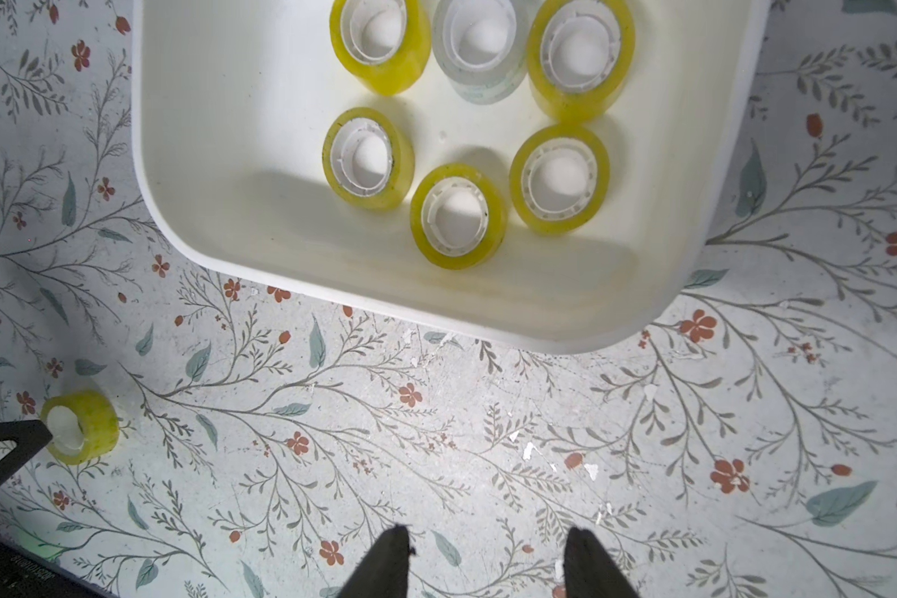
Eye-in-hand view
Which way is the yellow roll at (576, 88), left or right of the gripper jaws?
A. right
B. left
A
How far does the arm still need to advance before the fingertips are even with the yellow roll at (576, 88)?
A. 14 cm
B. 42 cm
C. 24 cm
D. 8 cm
A
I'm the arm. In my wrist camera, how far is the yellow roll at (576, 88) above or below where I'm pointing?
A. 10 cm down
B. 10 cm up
B
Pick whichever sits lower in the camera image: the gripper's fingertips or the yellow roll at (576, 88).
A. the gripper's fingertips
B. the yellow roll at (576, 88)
A
